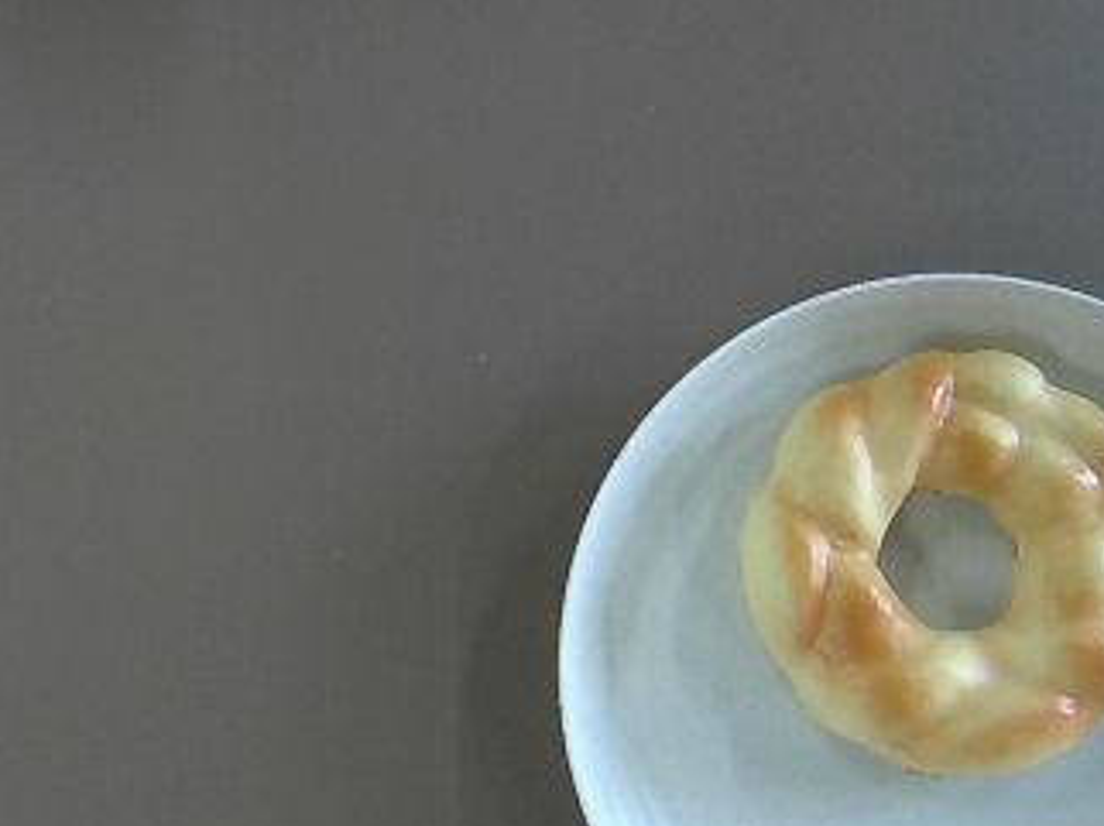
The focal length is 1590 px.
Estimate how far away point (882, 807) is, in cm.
39.6
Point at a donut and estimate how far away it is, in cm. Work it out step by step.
Position in the image: (996, 697)
Edges: (864, 378), (1053, 755)
Span in the image = √((1053 - 864)² + (755 - 378)²) = 422 px
Physical span ≈ 9.9 cm
Depth = focal length · physical span / span in the image = 1590 · 9.9 / 422 = 37.3 cm
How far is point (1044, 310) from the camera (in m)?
0.397
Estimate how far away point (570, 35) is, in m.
0.432
